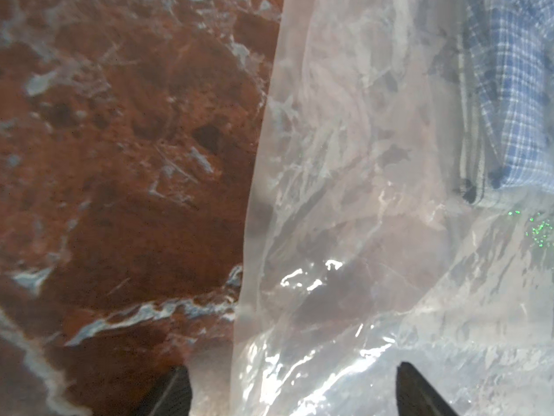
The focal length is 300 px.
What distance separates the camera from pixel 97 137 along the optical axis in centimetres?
8.7

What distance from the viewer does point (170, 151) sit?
0.095 meters

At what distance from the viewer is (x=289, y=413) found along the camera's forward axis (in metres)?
0.117

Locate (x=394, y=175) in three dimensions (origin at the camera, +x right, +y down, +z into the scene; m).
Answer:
(0.054, -0.014, 0.132)

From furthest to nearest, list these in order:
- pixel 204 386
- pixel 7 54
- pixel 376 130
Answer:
pixel 376 130
pixel 204 386
pixel 7 54

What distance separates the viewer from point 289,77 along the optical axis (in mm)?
111

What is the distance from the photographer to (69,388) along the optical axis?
0.285 ft

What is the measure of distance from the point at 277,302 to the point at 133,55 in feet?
0.293

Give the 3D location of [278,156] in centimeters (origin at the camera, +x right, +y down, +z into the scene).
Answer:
(0.1, -1.8, 11.0)

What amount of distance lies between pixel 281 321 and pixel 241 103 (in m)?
0.076

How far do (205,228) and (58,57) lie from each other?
0.192 ft

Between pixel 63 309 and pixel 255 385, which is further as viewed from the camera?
pixel 255 385

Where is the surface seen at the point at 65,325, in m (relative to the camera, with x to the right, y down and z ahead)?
(-0.059, 0.031, 0.086)

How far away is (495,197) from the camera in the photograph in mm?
155

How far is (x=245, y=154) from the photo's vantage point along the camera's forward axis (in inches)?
4.13

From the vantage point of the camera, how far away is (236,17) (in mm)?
102

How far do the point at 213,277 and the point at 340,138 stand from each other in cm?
7.1

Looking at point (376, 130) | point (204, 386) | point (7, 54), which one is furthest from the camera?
point (376, 130)

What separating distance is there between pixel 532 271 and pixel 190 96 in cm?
22.3

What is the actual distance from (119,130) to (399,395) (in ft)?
0.370

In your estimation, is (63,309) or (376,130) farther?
(376,130)

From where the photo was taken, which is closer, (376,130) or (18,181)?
(18,181)

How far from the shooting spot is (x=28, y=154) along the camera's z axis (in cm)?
8.1
